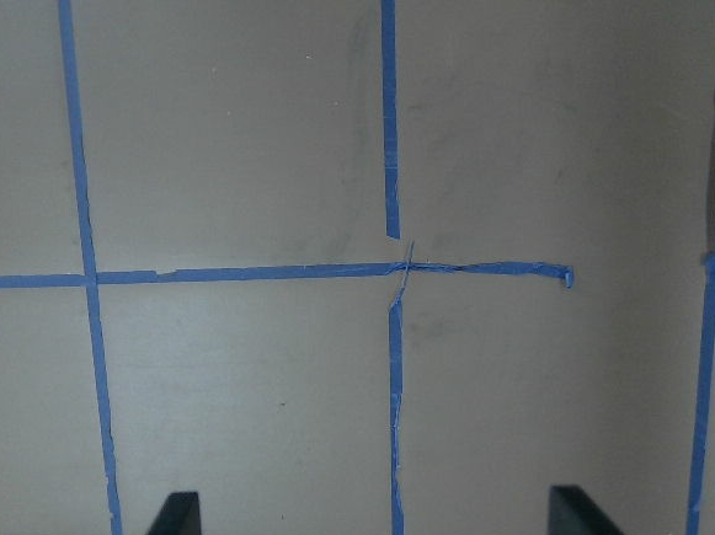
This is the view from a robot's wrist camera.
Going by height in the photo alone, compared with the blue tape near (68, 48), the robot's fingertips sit lower.
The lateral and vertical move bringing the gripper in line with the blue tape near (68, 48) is 8 in left and 9 in up.
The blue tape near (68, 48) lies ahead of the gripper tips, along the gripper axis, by 12 in.
